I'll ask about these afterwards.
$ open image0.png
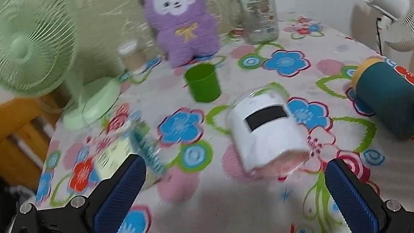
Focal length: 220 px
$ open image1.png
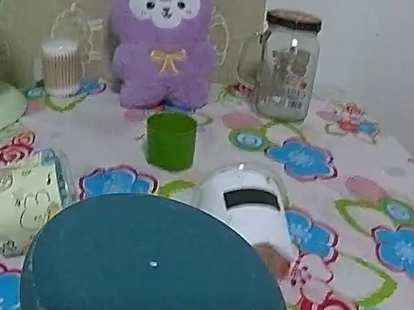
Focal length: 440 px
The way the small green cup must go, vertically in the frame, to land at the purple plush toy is up.
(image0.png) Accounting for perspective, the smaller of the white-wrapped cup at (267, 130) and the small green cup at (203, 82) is the small green cup.
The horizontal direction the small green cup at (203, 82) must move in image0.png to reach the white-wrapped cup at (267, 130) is right.
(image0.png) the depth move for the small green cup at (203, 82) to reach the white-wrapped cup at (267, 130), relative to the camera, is closer
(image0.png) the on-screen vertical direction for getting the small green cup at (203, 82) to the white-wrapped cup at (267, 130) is down
